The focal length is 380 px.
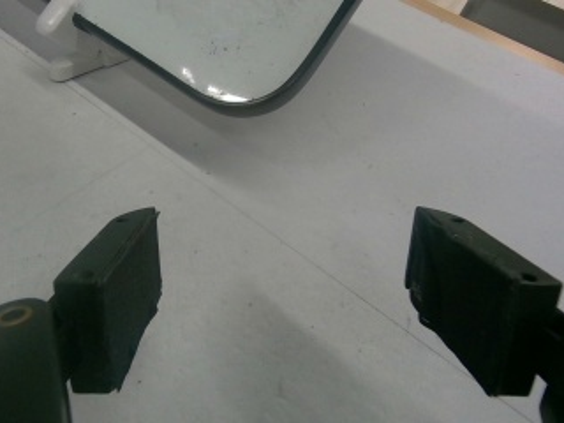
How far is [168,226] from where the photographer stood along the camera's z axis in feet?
0.48

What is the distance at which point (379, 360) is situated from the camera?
0.448 ft

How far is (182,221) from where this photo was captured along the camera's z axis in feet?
0.50

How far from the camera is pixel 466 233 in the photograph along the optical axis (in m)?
0.09

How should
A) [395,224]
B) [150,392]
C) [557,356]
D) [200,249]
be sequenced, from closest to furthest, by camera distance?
[557,356]
[150,392]
[200,249]
[395,224]

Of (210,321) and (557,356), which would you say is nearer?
(557,356)

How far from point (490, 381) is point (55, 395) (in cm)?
7.4

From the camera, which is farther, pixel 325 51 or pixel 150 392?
pixel 325 51

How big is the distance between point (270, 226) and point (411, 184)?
0.08 m

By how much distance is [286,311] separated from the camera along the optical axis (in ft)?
0.46

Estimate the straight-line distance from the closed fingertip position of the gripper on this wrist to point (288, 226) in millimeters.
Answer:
50

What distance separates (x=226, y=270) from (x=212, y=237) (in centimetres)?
1.6

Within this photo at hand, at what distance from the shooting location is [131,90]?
19.2 centimetres

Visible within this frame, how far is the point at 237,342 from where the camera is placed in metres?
0.13

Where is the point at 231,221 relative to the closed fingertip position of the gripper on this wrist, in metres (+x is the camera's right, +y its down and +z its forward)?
(-0.020, -0.002, 0.044)

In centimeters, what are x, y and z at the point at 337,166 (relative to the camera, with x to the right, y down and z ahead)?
(2.7, -2.2, 19.5)

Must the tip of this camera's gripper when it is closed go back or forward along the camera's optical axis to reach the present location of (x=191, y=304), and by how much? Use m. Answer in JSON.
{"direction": "forward", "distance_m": 0.018}

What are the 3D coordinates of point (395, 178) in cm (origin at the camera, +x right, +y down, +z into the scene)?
(5.7, -1.7, 20.0)

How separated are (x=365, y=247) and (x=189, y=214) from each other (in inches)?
2.97

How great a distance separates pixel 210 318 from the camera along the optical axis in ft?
0.42

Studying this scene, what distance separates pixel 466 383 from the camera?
0.459ft

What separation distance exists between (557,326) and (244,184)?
0.12 metres

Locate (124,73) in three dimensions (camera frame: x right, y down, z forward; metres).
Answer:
(-0.085, -0.075, 0.199)

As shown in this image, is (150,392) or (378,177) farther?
(378,177)

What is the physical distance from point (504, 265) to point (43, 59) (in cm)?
22.3

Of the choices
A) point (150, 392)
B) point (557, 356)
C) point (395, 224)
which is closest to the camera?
point (557, 356)

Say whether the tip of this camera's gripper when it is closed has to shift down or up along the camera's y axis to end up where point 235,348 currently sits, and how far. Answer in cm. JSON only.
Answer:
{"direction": "down", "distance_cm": 3.9}
